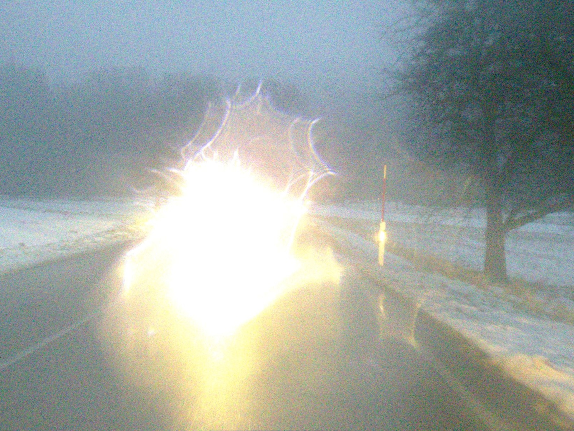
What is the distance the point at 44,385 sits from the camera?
398 inches

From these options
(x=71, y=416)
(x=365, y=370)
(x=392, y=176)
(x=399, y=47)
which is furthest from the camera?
(x=392, y=176)

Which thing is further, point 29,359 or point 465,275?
point 465,275

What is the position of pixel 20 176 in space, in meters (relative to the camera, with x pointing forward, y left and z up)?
(27.33, 5.93, 0.85)

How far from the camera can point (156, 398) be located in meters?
9.48

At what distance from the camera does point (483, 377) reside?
10732 millimetres

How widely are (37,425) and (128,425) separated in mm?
612

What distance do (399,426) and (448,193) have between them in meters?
20.8

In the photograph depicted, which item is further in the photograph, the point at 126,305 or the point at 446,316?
the point at 126,305

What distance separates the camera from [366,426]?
8.34m

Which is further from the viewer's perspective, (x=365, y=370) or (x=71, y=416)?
(x=365, y=370)

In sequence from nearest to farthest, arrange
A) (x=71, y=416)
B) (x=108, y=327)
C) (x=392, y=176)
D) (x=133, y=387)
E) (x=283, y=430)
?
(x=283, y=430) < (x=71, y=416) < (x=133, y=387) < (x=108, y=327) < (x=392, y=176)

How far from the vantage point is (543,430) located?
8.29 m

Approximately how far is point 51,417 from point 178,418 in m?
0.89

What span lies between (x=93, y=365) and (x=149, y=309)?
5.68 m

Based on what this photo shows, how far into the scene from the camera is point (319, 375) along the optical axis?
1086cm

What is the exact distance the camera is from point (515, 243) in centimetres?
3209

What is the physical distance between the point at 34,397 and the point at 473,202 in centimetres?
2067

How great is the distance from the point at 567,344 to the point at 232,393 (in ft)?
18.6

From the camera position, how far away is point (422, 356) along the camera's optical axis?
1220 centimetres

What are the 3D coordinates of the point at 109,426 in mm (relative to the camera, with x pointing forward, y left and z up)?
(8362, 1208, -1420)

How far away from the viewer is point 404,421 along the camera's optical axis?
8407 millimetres

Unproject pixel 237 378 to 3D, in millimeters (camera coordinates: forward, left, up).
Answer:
(10571, 423, -1391)
